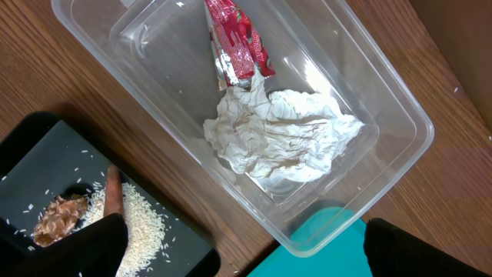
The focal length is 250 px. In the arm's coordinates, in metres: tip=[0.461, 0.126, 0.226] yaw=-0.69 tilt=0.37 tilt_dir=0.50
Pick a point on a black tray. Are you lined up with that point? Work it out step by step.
Black tray: at (43, 146)
Going straight down, the gripper lands at: (222, 150)
Error right in the image ≈ -0.207 m
Error up in the image ≈ 0.000 m
Image right, in the arm's axes = (cos(yaw), sin(yaw)) = (cos(-0.69), sin(-0.69)) = (0.771, -0.637)
Image up, in the arm's axes = (-sin(yaw), cos(yaw)) = (0.637, 0.771)
Move = error right · image right + error up · image up = -0.207 · (0.771, -0.637) + 0.000 · (0.637, 0.771) = (-0.160, 0.132) m
Goal = tip + move = (0.461, 0.126) + (-0.160, 0.132) = (0.301, 0.258) m
Length of the move = √((-0.160)² + 0.132²) = 0.207 m
Lined up (within 0.02 m)? 0.207 ≥ 0.02, so no
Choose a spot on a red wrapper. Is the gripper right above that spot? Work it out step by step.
Red wrapper: at (240, 52)
Going straight down, the gripper lands at: (222, 150)
Error right in the image ≈ 0.019 m
Error up in the image ≈ 0.108 m
Image right, in the arm's axes = (cos(yaw), sin(yaw)) = (cos(-0.69), sin(-0.69)) = (0.771, -0.637)
Image up, in the arm's axes = (-sin(yaw), cos(yaw)) = (0.637, 0.771)
Move = error right · image right + error up · image up = 0.019 · (0.771, -0.637) + 0.108 · (0.637, 0.771) = (0.083, 0.071) m
Goal = tip + move = (0.461, 0.126) + (0.083, 0.071) = (0.544, 0.197) m
Length of the move = √(0.083² + 0.071²) = 0.109 m
Lined up (within 0.02 m)? 0.109 ≥ 0.02, so no
